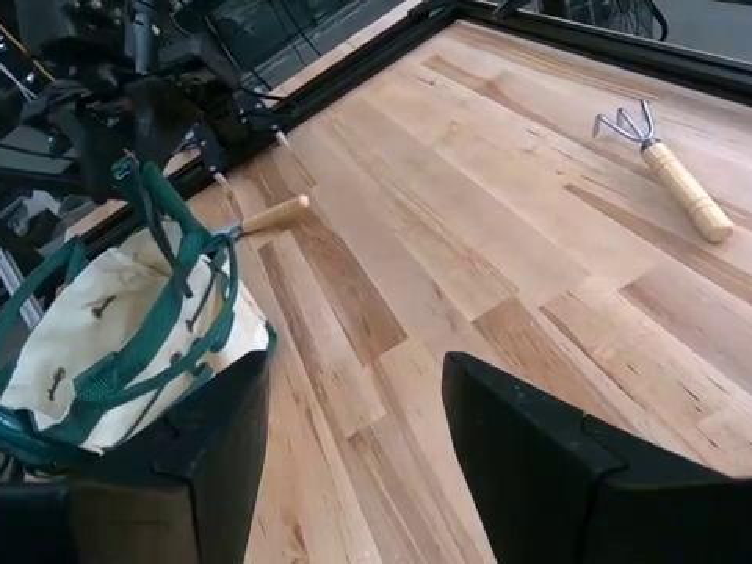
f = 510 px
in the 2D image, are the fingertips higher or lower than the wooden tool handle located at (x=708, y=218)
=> Lower.
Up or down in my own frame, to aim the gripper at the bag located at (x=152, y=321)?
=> Down.
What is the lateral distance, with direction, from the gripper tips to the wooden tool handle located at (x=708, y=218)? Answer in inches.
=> Right 9.8 in.
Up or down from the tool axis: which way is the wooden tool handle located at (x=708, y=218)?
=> Down.
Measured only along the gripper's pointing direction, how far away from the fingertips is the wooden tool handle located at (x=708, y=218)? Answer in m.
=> Roughly 0.229 m.
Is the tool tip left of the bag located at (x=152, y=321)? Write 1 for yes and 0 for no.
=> 0
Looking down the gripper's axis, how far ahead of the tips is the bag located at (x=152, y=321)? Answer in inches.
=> Roughly 7.7 in.
